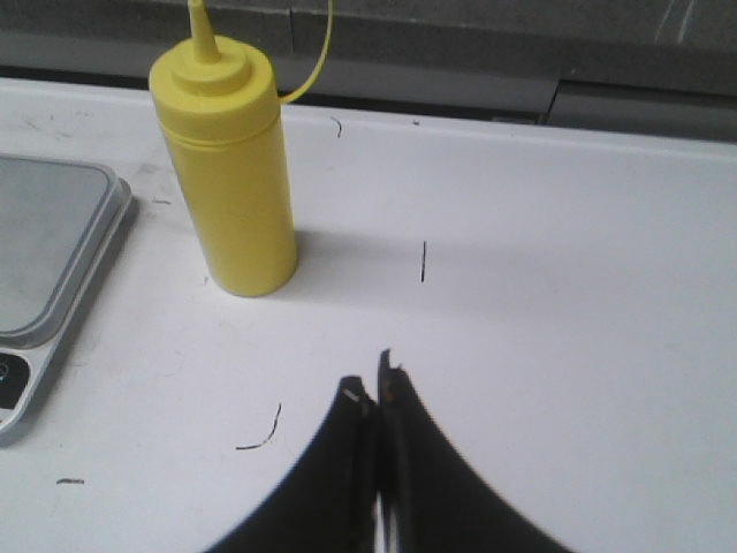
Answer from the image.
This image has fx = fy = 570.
In order to align with the scale located at (62, 207), should the arm translate left or right? Answer in JSON. -> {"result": "left"}
I need to point straight at the bottle located at (213, 86). How much left/right, how much up/down, in cm? Answer in JSON. Use signs: + is left and up. -> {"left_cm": 7.5, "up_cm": 5.5}
